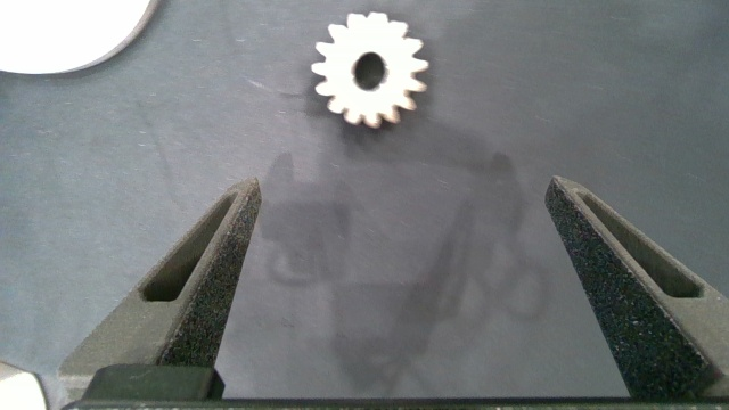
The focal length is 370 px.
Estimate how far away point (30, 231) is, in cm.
19.8
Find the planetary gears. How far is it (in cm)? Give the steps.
Pixel: (371, 70)
Edge pixels: (313, 64), (413, 73)
Size in the image = √((413 − 313)² + (73 − 64)²) = 100 px
Actual size ≈ 4.0 cm
Distance from the camera = focal length × actual size ÷ size in the image = 370 × 4.0 ÷ 100 = 14.8 cm
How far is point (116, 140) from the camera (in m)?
0.180
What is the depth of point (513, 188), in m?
0.186
